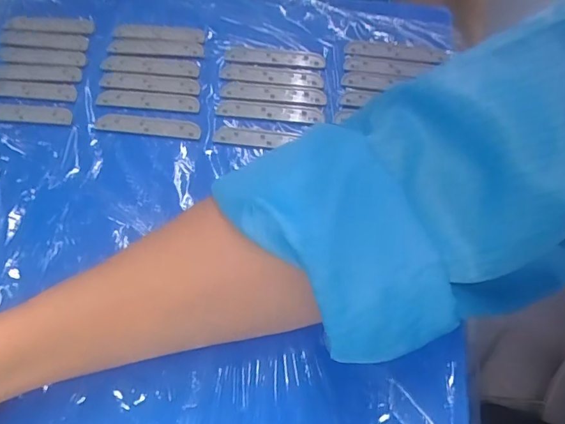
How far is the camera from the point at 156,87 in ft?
1.164

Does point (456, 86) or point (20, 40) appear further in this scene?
point (20, 40)

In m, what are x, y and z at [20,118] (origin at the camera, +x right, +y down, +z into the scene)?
(-0.196, -0.070, 0.347)

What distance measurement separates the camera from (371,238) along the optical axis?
0.199m

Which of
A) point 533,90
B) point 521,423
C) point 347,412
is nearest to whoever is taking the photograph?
point 533,90

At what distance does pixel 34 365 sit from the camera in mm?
212

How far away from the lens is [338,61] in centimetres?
36.1

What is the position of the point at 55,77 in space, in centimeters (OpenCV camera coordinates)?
(-18.0, -10.7, 36.9)

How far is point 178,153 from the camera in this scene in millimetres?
328

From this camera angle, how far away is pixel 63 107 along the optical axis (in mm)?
350

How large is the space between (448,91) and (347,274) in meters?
0.098

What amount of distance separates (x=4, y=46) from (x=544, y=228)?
0.414 m

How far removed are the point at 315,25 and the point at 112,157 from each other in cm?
19.3

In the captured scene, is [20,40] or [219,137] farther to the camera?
[20,40]

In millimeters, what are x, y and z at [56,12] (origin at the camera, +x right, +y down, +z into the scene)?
(-197, -174, 405)

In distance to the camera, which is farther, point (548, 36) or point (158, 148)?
point (158, 148)

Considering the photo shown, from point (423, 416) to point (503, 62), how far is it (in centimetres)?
17.3

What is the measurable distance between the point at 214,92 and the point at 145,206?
4.29 inches

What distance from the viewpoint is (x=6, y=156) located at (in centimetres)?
32.9

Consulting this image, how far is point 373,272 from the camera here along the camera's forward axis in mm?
199

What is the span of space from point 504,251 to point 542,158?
0.042 meters

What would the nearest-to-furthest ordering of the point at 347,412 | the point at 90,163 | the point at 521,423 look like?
the point at 347,412 → the point at 90,163 → the point at 521,423

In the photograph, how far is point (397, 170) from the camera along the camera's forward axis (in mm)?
220
